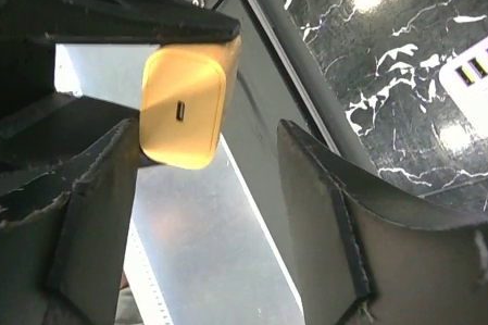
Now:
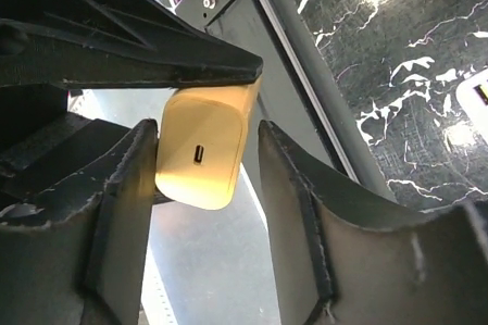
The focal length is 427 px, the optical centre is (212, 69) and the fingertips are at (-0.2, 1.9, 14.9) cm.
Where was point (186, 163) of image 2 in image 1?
[168, 121]
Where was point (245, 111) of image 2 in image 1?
[225, 68]
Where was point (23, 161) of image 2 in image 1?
[10, 131]
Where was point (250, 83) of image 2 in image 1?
[228, 41]
